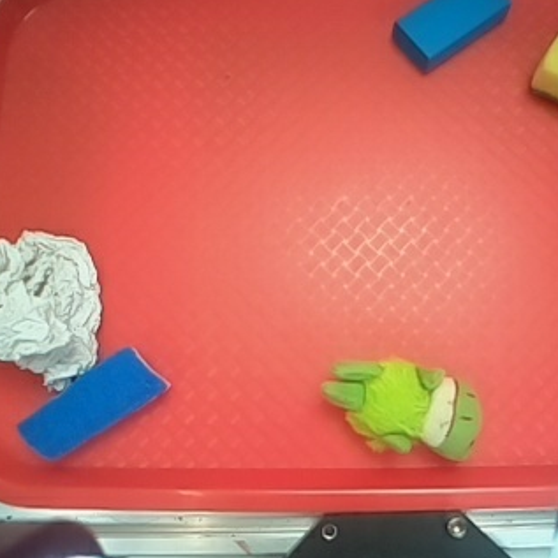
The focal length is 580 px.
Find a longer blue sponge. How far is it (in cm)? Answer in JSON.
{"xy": [94, 405], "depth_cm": 28.5}
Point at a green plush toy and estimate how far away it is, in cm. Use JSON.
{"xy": [407, 405], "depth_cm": 27.9}
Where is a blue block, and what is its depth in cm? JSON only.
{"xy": [455, 18], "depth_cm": 31.5}
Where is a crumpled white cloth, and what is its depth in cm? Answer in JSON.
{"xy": [32, 303], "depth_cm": 28.2}
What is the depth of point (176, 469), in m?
0.294
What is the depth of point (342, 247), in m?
0.310
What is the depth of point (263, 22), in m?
0.324
